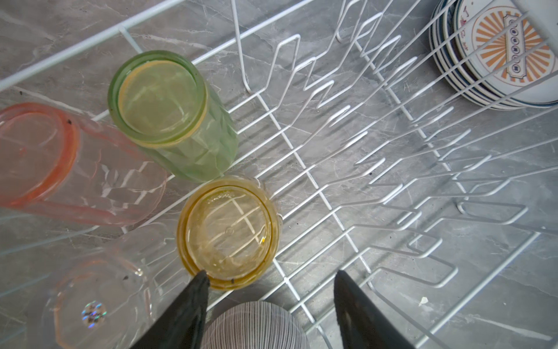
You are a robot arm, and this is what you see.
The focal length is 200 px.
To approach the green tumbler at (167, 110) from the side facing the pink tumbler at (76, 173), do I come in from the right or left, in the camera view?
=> left
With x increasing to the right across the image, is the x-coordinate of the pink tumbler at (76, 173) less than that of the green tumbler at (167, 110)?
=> yes
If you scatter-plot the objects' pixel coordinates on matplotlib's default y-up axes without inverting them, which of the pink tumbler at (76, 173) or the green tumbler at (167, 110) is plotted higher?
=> the pink tumbler
